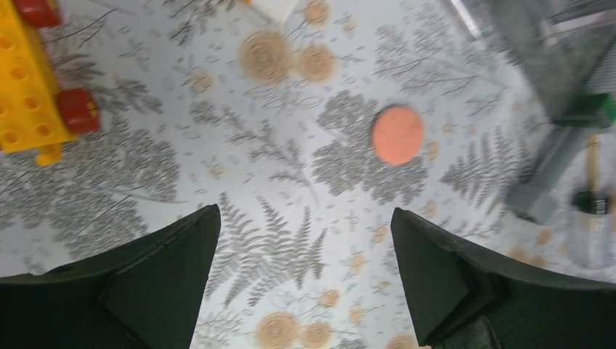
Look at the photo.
[request] In an image editor, if I drag the coral-pink round disc horizontally until it overlaps the gripper, which direction, left or right, do I drag?
[reply] left
[request] If I want to set a napkin beside the coral-pink round disc on the side facing the yellow toy, which side of the coral-pink round disc is that in the image, left or right?
[reply] left
[request] To move the yellow toy toward the frame edge it is already nearest, should the wrist yaw left or right?
[reply] right
[request] A rope from the camera is just long enough to reach the coral-pink round disc. Would it reach the yellow toy too?
[reply] yes
[request] With only the camera's flash lighting them and equally reflective surfaces, which should I tell someone will look brighter, the yellow toy or the coral-pink round disc?
[reply] the yellow toy
